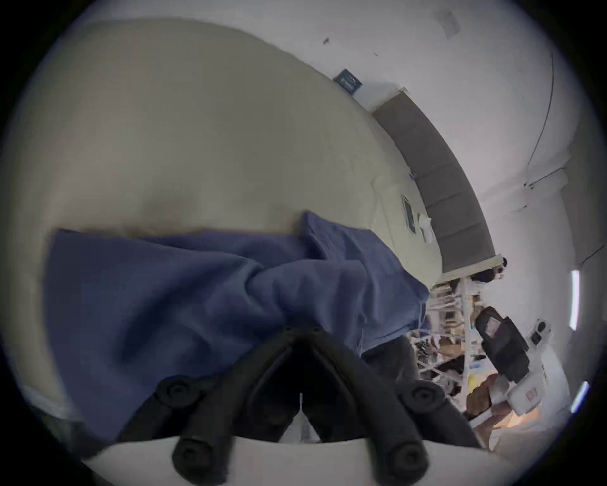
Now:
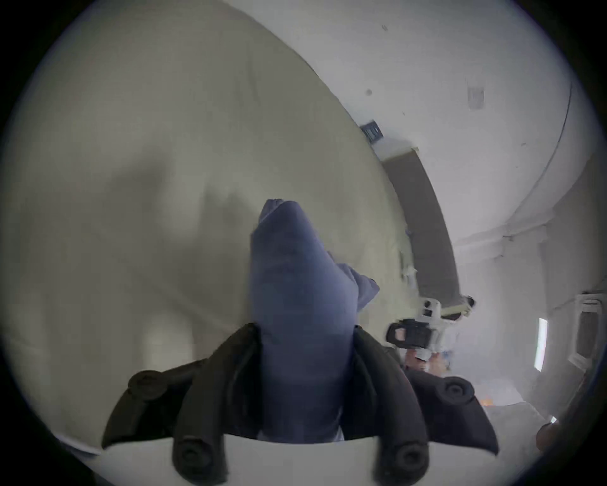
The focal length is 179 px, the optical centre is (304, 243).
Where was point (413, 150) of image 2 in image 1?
[401, 92]
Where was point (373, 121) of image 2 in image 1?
[345, 70]
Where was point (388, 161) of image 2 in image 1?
[378, 110]
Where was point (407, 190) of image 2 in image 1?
[403, 134]
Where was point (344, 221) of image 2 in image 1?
[220, 115]
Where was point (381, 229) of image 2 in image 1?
[353, 155]
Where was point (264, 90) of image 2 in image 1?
out of view
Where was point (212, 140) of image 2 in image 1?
out of view
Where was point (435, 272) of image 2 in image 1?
[458, 222]
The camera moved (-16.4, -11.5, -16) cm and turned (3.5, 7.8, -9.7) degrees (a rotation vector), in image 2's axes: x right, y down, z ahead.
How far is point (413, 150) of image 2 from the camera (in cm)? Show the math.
Match in image 1: (401, 92)
Lens distortion: too large to triangulate
Estimated depth: about 110.4 cm
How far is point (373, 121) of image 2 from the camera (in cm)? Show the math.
Match in image 1: (345, 70)
Lens distortion: too large to triangulate
Estimated depth: about 96.9 cm
